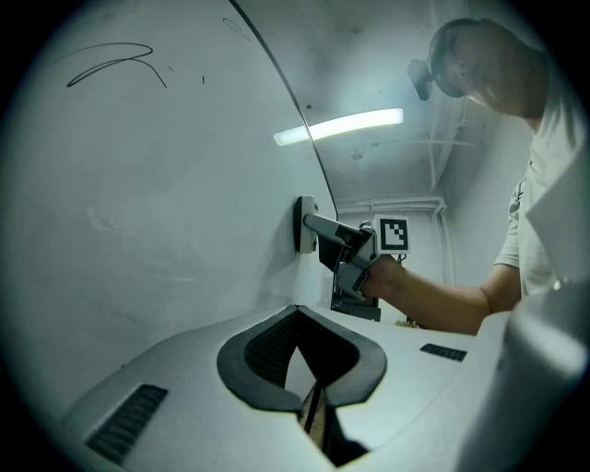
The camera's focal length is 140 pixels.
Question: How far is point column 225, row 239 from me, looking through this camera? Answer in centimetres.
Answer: Approximately 12.7cm.

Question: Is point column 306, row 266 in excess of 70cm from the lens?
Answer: no

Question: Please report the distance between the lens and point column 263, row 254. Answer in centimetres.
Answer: It's roughly 18.0cm from the lens.

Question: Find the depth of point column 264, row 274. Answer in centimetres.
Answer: 18.1cm from the camera.

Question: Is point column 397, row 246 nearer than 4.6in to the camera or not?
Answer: no

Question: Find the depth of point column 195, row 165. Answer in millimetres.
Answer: Somewhere near 96mm.

